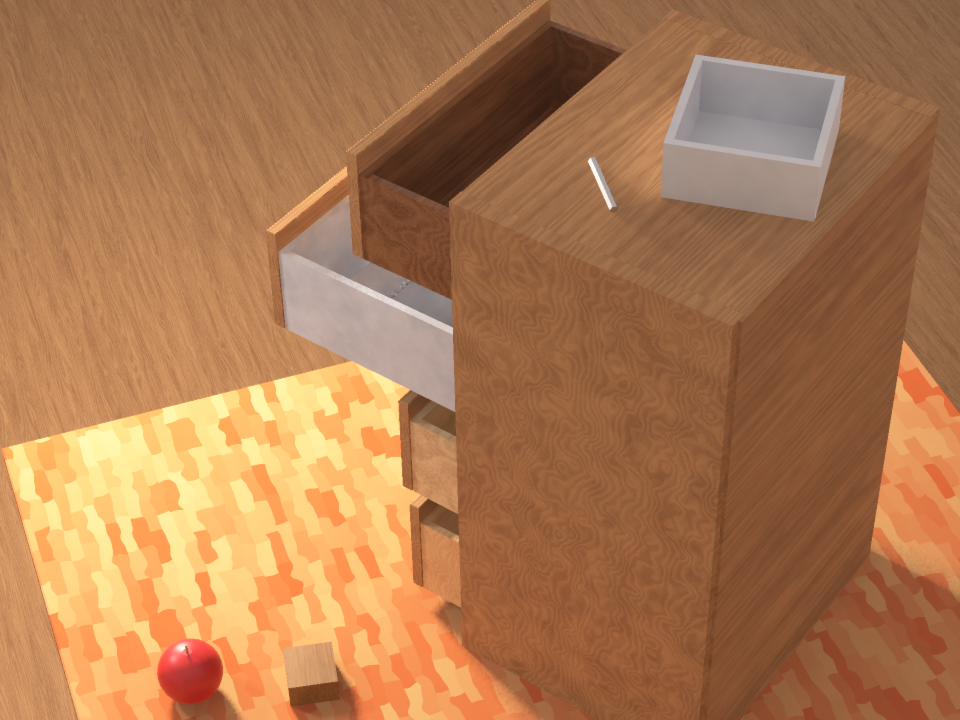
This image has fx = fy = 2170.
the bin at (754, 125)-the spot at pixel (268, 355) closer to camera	bin at (754, 125)
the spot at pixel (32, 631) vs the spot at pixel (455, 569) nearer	spot at pixel (455, 569)
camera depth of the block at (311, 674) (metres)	2.22
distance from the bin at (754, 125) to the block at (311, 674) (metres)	0.73
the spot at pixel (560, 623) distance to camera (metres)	2.15
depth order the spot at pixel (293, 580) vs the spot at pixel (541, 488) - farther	spot at pixel (293, 580)
